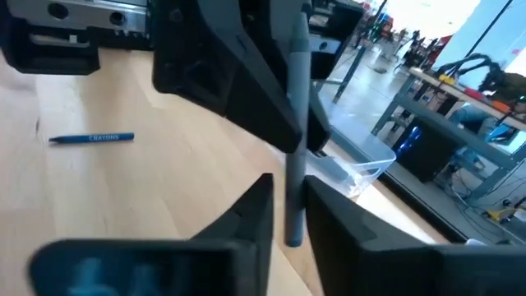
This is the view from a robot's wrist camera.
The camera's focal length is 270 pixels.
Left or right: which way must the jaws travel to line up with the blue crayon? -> The blue crayon lies to the gripper's left.
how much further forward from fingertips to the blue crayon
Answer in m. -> The approach depth from the fingertips to the blue crayon is about 0.211 m.
